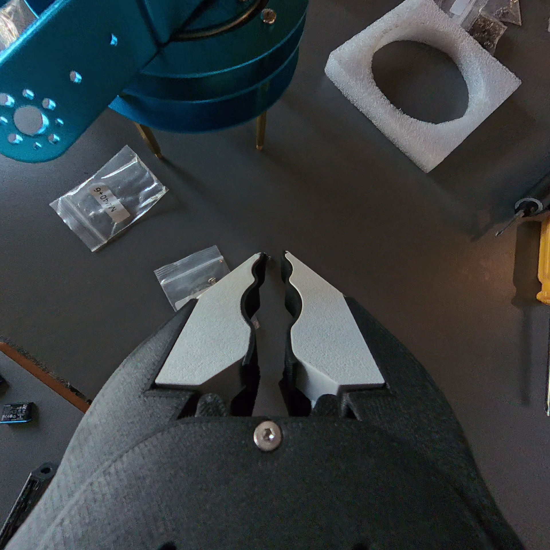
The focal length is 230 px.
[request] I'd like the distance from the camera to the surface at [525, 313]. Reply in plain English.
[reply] Approximately 16.9 cm.
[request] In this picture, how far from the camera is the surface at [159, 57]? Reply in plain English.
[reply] The surface at [159, 57] sits about 8.8 cm away.
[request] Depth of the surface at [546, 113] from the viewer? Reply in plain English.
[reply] It's about 20.3 cm away.
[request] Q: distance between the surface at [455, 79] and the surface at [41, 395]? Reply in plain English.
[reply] Approximately 88.5 cm.
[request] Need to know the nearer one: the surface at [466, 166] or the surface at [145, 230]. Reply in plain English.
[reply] Closer: the surface at [145, 230]
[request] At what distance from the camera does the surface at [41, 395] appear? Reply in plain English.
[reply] About 52.9 cm.
